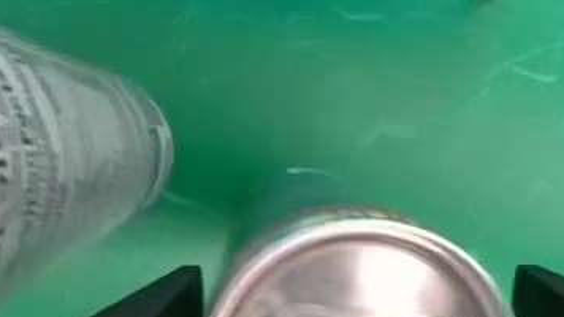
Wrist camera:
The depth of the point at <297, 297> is 10cm.
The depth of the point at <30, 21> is 20cm.
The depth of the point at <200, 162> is 21cm.
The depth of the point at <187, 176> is 21cm.
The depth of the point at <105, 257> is 21cm.
